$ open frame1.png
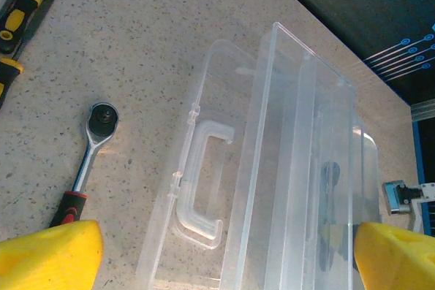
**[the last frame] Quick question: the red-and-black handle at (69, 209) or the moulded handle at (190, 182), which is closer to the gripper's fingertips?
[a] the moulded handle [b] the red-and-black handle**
b

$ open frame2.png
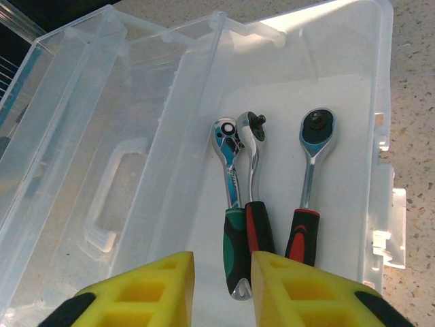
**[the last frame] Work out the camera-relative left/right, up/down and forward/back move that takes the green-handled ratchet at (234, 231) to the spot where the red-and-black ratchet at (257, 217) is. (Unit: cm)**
1.7 cm to the right, 1.1 cm up, 0.3 cm back

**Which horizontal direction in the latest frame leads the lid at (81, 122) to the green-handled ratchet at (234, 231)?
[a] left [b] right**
b

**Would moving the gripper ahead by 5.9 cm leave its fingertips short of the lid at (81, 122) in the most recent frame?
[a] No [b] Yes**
b

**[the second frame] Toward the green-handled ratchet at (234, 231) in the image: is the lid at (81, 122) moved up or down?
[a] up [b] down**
b

